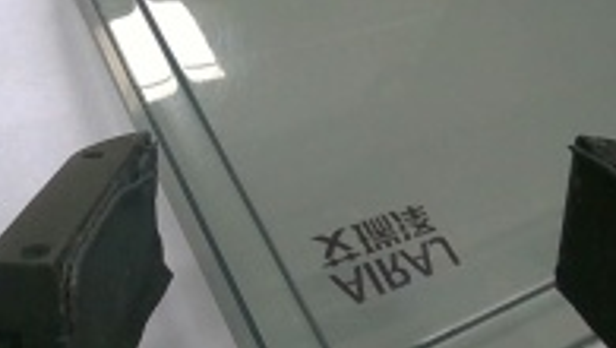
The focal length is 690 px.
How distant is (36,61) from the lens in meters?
0.148

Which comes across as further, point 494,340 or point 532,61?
point 532,61

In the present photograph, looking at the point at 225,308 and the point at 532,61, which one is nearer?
the point at 225,308

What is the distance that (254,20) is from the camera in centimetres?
17.4

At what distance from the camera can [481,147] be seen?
0.173 metres

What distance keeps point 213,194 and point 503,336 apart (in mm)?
66

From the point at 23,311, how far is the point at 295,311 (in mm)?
66

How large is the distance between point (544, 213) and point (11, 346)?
0.133 metres

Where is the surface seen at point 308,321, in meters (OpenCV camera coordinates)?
(0.000, 0.027, 0.127)

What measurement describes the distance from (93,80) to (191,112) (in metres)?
0.023

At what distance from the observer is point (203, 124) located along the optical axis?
152 mm

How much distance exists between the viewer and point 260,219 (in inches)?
5.51

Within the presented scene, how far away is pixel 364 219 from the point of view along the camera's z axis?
0.150 m

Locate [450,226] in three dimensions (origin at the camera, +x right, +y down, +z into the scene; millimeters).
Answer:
(32, 12, 158)

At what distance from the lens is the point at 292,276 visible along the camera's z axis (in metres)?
0.133

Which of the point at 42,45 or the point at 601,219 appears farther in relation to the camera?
the point at 42,45

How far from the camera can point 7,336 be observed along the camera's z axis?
0.068 m

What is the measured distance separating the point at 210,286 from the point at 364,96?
0.067 meters

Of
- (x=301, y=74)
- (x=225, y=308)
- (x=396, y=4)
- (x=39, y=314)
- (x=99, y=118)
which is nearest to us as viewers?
(x=39, y=314)

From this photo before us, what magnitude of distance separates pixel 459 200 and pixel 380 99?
3.2cm

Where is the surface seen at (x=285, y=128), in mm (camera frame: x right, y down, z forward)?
(-5, -11, 160)

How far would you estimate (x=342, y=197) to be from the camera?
0.499ft

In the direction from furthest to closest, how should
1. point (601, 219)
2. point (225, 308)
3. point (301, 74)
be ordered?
point (301, 74) > point (225, 308) > point (601, 219)
